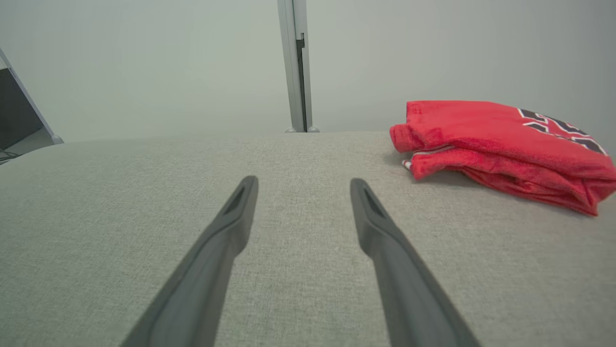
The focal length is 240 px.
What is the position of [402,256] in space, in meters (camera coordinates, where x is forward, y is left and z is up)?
(0.069, -0.028, -0.025)

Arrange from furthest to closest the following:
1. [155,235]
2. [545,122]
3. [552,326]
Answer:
[545,122]
[155,235]
[552,326]

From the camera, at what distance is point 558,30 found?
1.680 ft

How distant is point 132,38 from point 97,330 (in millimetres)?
773

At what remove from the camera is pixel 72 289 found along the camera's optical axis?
19.0cm

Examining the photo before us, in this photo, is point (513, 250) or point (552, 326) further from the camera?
point (513, 250)

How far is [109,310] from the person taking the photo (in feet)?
0.573

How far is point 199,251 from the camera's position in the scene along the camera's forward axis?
68 mm

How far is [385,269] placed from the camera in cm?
7.1

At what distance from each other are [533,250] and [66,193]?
53.2 cm

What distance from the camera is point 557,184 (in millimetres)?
217

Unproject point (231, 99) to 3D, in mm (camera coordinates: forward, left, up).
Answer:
(714, 228, 215)

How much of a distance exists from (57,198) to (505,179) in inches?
21.41

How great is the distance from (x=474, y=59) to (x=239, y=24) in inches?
23.54

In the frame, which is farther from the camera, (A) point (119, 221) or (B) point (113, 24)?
(B) point (113, 24)

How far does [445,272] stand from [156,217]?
0.923 ft

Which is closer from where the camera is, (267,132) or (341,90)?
(341,90)

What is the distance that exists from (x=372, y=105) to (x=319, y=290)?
0.597m

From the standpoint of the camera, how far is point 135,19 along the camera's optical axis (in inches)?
24.49

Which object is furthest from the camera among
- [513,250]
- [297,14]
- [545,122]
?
[297,14]

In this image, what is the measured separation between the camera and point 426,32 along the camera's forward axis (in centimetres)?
55.8

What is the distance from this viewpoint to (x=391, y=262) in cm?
6.9

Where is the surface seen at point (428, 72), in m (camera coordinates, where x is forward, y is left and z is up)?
(0.607, -0.316, 0.253)
